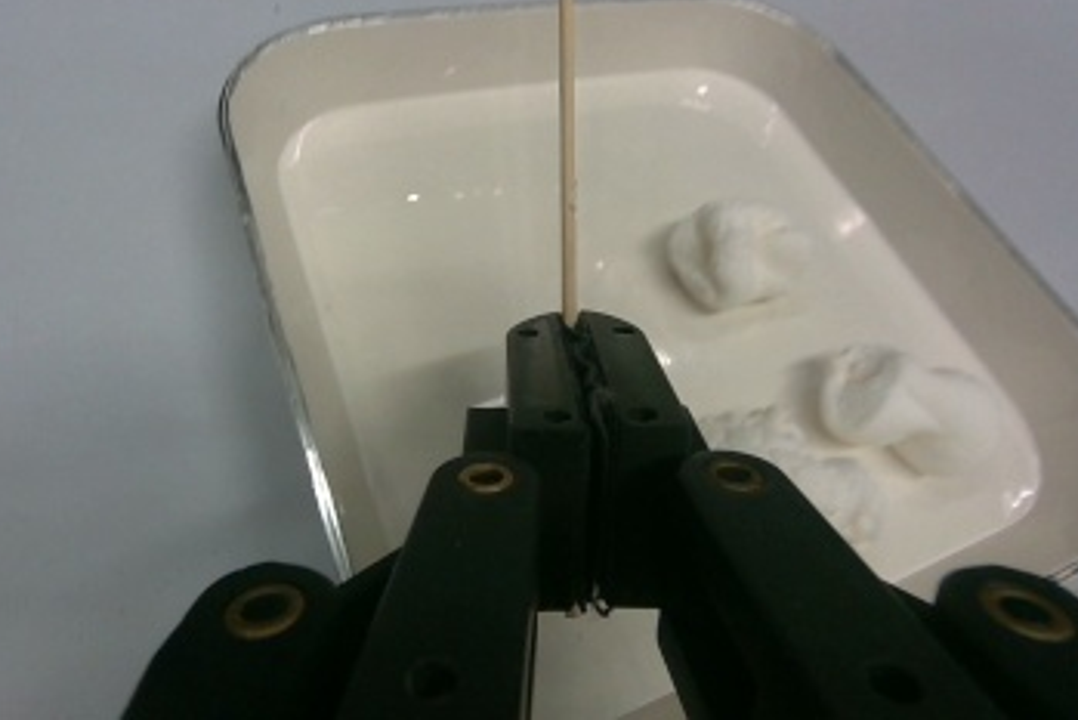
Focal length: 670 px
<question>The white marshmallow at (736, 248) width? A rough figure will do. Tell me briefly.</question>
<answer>3 centimetres</answer>
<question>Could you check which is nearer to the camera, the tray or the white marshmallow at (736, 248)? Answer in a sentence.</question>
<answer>The nearer one is the white marshmallow.</answer>
